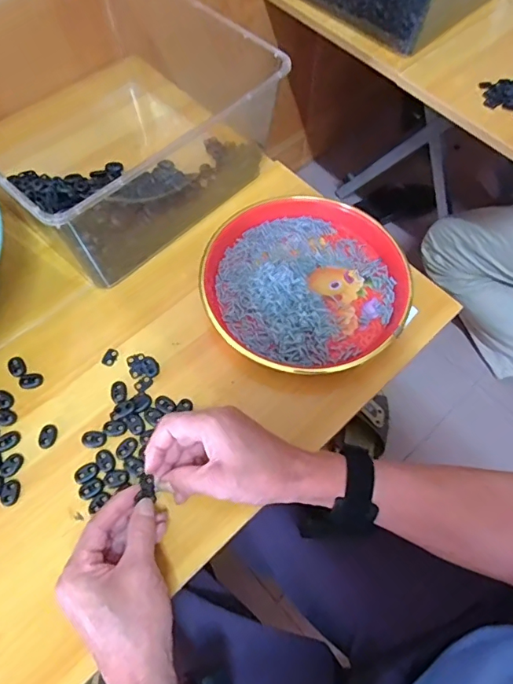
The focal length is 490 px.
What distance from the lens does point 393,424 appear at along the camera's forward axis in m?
0.916

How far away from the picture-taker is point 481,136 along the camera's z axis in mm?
650

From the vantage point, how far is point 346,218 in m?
0.553

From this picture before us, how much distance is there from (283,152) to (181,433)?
90.5 cm

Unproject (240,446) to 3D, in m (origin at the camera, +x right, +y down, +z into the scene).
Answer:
(-0.013, 0.083, 0.383)

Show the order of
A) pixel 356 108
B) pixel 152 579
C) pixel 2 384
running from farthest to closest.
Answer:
pixel 356 108, pixel 2 384, pixel 152 579

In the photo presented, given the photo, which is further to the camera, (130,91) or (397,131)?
(397,131)

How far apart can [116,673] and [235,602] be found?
16.5 centimetres

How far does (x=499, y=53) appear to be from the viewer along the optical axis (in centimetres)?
71.4

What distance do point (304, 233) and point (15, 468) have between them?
0.380m

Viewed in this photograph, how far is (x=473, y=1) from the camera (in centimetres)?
74.6

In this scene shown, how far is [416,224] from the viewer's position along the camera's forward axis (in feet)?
4.001

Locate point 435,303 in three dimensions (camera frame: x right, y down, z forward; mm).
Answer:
(196, -42, 526)

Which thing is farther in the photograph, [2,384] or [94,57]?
[94,57]

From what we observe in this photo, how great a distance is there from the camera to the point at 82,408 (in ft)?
1.530

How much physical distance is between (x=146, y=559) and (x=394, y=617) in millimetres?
233

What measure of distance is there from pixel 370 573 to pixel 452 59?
2.375 ft

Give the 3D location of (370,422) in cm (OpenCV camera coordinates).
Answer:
(21.1, 14.9, 89.0)

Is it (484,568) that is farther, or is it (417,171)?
(417,171)

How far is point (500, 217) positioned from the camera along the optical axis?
814 millimetres

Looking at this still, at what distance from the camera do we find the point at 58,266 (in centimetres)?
54.2

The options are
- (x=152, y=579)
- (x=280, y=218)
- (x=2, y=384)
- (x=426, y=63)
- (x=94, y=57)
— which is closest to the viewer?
(x=152, y=579)

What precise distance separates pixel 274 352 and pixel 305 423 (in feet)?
0.258
